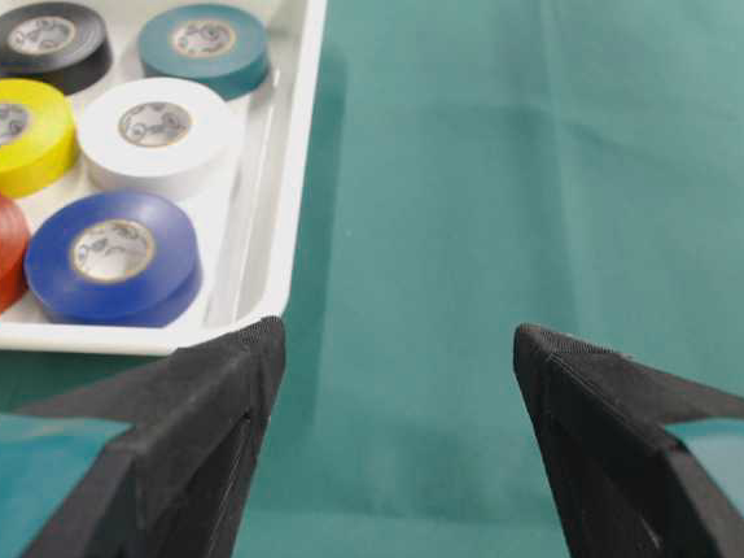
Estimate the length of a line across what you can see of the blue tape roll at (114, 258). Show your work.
True size ≈ 7.6 cm
Opposite edges: (26, 254), (199, 261)
Size in pixels = √((199 − 26)² + (261 − 254)²) = 173 px
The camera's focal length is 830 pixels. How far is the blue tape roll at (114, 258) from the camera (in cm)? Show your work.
Distance = focal length × true size / size in pixels = 830 × 7.6 / 173 = 36.5 cm
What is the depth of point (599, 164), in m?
0.449
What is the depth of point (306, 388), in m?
0.352
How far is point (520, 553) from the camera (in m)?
0.310
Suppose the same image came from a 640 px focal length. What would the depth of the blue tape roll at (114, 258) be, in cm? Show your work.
Distance = focal length × true size / size in pixels = 640 × 7.6 / 173 = 28.1 cm
